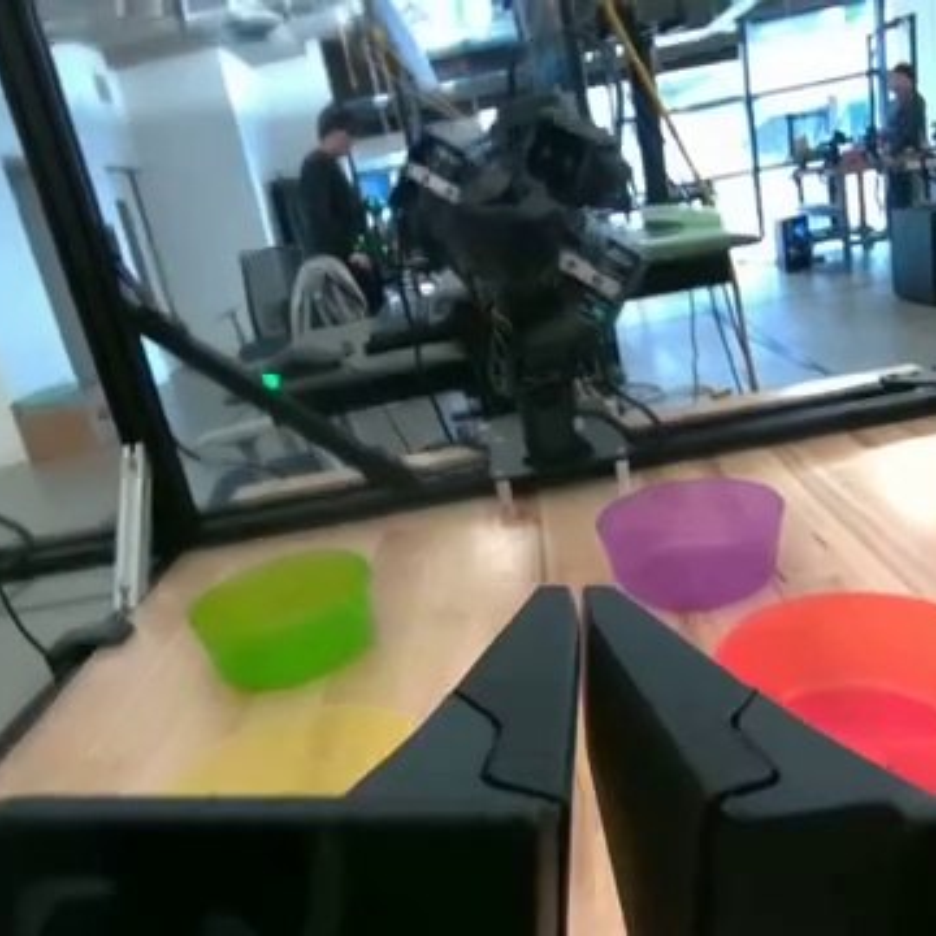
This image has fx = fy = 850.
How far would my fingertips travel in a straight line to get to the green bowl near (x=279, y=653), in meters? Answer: about 0.432 meters
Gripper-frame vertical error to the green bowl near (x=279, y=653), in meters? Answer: down 0.223 meters
